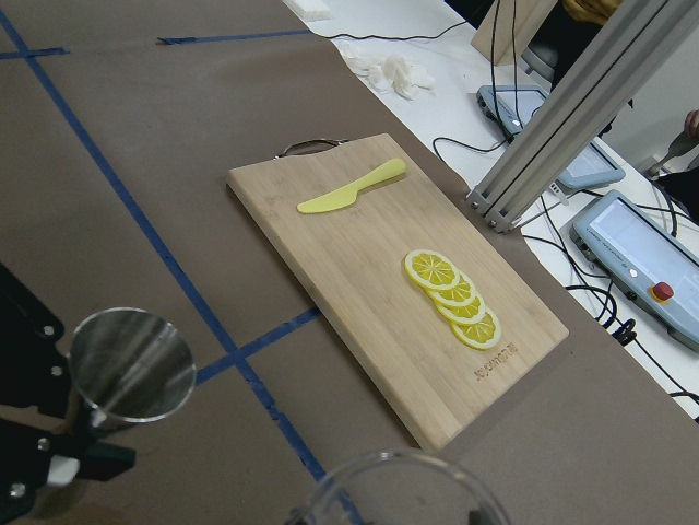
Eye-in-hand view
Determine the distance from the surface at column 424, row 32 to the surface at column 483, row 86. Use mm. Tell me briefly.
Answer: Roughly 234 mm in a straight line.
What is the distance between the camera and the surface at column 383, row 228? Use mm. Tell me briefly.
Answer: About 543 mm from the camera.
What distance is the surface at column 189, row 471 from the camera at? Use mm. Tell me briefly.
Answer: Depth: 348 mm.
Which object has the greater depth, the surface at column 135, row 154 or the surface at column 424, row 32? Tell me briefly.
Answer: The surface at column 424, row 32 is the farther one.
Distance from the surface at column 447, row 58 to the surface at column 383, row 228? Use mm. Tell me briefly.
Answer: approx 749 mm
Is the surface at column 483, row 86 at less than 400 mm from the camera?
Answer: no
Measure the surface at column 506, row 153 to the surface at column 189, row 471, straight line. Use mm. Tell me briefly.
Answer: It comes to 464 mm.
